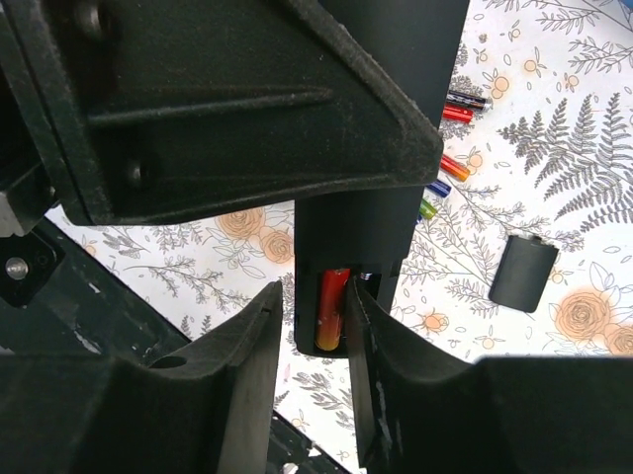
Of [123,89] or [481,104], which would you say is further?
[481,104]

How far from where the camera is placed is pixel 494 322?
0.317 m

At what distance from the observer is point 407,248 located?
12.5 cm

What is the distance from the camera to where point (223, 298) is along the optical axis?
0.332 metres

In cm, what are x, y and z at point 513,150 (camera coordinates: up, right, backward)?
(7.0, 15.2, -29.8)

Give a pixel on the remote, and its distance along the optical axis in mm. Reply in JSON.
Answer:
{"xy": [381, 227], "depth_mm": 117}

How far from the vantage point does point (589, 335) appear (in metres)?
0.312

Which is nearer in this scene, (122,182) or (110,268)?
(122,182)

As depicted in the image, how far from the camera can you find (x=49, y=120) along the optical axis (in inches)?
2.63

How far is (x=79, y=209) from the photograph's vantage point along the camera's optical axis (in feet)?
0.253

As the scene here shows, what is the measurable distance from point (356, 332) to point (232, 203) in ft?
0.154

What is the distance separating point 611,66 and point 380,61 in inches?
11.72

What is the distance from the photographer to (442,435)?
43mm

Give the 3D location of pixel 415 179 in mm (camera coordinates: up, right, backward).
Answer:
(16, 25, -100)

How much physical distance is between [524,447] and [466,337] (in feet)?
1.038

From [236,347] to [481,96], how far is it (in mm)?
287

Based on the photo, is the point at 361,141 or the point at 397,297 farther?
the point at 397,297

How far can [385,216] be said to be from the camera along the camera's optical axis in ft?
0.377
